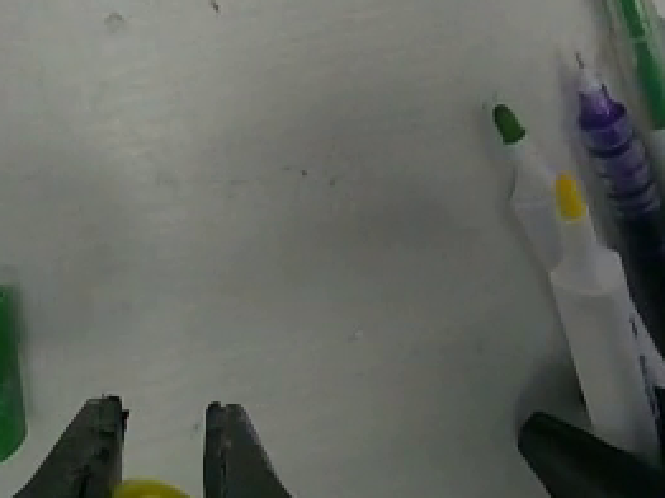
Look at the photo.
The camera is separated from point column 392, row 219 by 7.8 in.
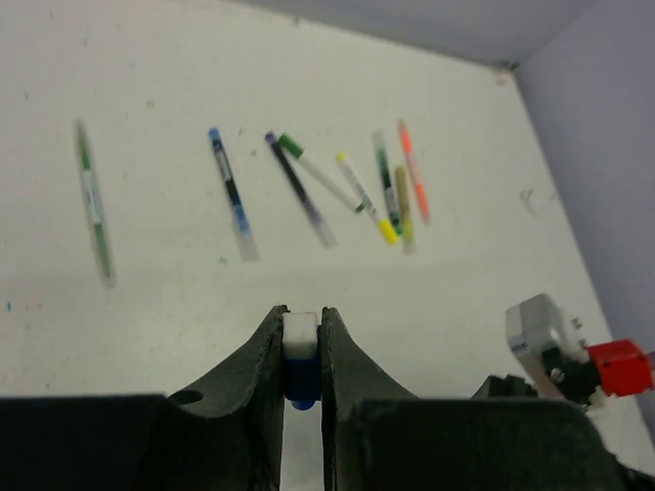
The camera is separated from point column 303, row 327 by 4.5 in.
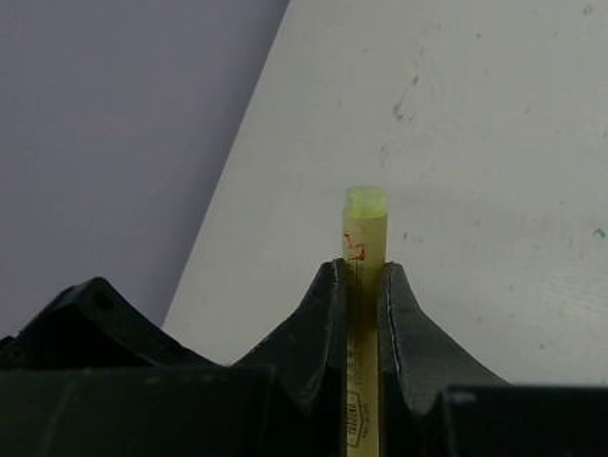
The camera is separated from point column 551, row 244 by 13.6 in.
